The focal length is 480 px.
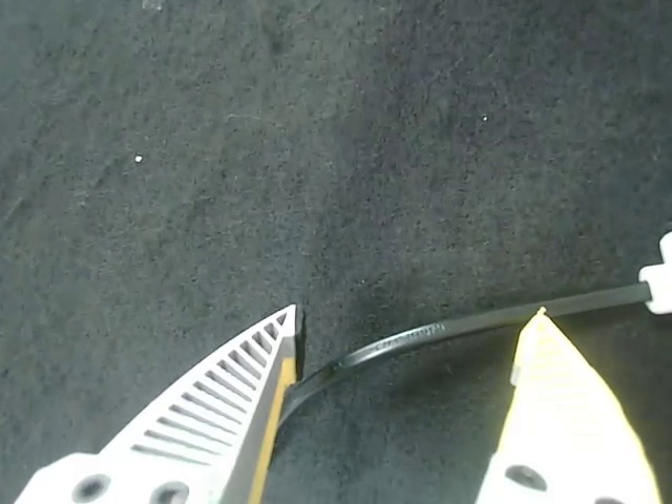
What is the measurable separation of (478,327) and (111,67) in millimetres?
144

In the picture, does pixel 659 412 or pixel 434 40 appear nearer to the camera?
pixel 659 412

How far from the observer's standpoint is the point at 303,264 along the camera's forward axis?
0.461 ft

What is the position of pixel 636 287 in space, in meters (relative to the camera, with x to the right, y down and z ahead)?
(0.078, 0.010, 0.120)

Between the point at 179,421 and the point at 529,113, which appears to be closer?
the point at 179,421

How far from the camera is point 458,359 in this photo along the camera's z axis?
0.129m

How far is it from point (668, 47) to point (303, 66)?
0.101 metres

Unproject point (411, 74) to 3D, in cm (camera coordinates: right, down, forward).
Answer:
(2.5, -5.0, 14.0)

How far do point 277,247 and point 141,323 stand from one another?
0.165 ft

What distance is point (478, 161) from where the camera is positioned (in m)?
0.134

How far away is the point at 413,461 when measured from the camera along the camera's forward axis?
12.8 centimetres

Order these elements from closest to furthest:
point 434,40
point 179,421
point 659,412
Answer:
point 179,421 → point 659,412 → point 434,40

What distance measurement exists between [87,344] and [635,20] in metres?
0.187

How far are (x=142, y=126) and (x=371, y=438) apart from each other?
120 millimetres

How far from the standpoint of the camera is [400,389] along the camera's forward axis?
0.131m

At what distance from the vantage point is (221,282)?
0.146m

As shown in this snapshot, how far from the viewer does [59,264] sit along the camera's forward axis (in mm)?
159

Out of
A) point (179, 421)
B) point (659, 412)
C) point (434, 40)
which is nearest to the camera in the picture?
point (179, 421)

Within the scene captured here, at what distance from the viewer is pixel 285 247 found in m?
0.142

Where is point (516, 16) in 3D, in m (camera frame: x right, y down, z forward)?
(0.054, -0.065, 0.136)

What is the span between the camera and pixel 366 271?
0.136 meters

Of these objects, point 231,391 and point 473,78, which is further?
point 473,78

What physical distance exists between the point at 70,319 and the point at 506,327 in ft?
0.439
